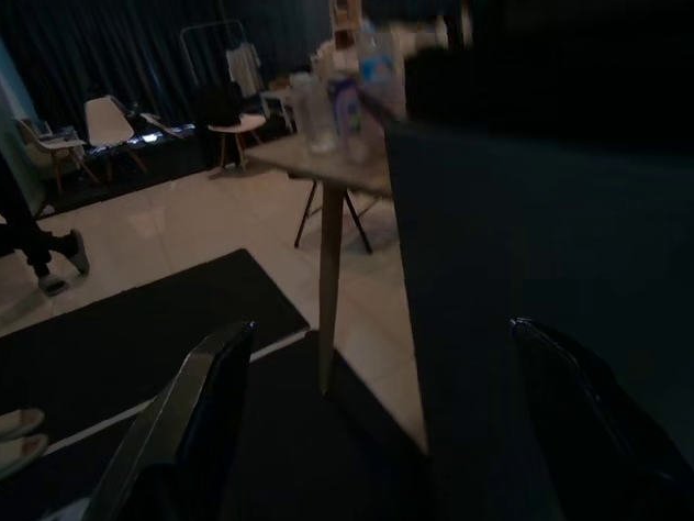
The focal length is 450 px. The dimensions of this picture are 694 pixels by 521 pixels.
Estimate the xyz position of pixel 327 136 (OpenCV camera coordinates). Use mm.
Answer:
(-38, -244, 874)

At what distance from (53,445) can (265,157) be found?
106.4 centimetres

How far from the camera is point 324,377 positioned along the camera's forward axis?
1315 millimetres

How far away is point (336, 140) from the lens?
0.880 m

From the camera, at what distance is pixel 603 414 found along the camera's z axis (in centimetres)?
7.7

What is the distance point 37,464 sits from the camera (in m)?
1.214

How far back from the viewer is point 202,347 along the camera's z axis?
91 millimetres

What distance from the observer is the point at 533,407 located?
0.103 metres

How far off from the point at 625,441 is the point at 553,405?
0.020m

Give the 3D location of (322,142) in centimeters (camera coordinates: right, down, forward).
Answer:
(-4.9, -23.4, 87.9)

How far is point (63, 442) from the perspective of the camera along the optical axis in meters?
1.276

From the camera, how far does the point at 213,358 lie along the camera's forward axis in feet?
0.282

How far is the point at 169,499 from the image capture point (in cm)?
6.9

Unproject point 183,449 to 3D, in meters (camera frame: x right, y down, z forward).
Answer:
(-0.026, 0.030, 0.070)
